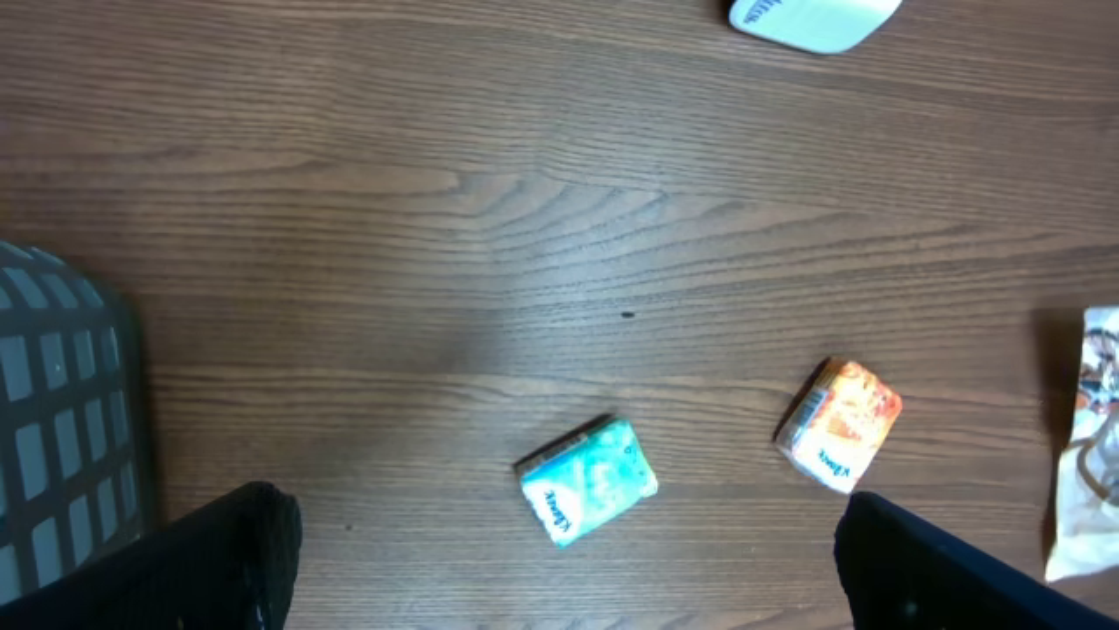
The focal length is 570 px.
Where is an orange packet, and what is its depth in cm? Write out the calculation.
Pixel: (840, 422)
Opposite edges: (804, 473), (872, 371)
Apparent span = sqrt((872 - 804)^2 + (473 - 371)^2) = 123 px
Physical span ≈ 8.0 cm
Depth = focal length * physical span / apparent span = 570 * 8.0 / 123 = 37.1 cm
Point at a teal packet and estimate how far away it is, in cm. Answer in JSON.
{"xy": [586, 480], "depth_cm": 34.1}
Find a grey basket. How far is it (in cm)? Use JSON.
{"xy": [63, 436], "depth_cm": 22.6}
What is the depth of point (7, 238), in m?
0.306
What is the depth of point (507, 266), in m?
0.354
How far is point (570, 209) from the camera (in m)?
0.359
